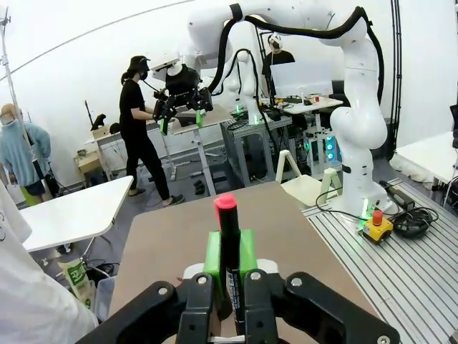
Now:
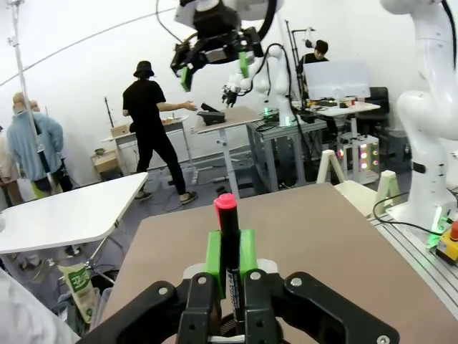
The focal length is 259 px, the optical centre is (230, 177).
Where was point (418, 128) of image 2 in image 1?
[345, 138]
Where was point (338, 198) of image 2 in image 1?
[282, 194]
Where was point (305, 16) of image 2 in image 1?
hidden
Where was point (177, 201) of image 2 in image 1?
[158, 196]
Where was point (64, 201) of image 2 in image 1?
[61, 205]
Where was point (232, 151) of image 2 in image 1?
[207, 146]
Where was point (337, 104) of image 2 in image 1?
[302, 102]
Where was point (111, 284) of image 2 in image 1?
[105, 276]
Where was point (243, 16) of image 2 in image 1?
[202, 68]
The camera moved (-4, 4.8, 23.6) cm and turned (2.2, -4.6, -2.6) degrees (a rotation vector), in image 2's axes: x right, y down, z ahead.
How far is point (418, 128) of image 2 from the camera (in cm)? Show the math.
Match in image 1: (345, 138)
Lens distortion: too large to triangulate
Depth ~ 55.3 cm
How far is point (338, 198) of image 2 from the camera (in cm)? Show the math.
Match in image 1: (282, 194)
Lens distortion: too large to triangulate
Depth ~ 67.8 cm
